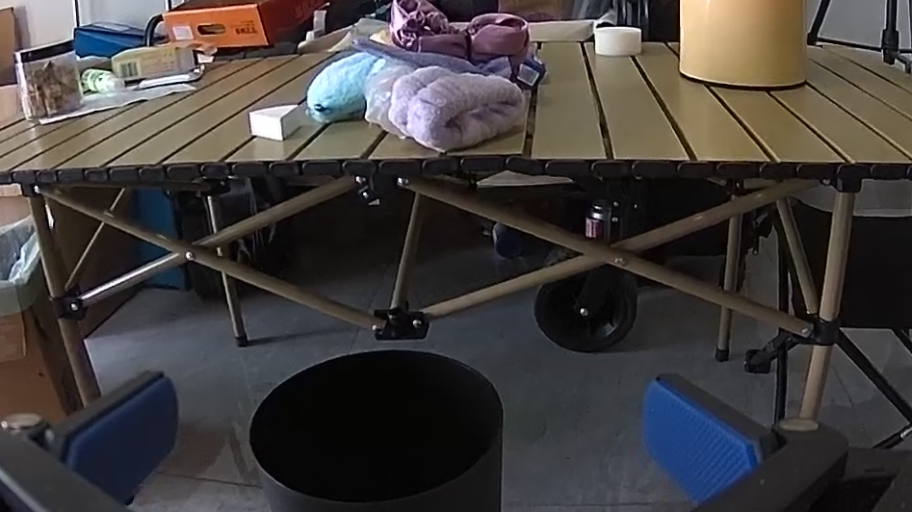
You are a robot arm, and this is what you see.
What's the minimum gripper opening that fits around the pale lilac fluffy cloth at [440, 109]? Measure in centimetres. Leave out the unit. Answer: 5.9
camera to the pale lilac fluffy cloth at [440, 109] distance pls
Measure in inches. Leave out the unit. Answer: 19.9
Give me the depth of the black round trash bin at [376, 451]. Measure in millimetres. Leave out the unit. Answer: 723
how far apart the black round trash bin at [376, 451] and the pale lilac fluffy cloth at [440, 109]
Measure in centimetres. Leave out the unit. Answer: 39.6
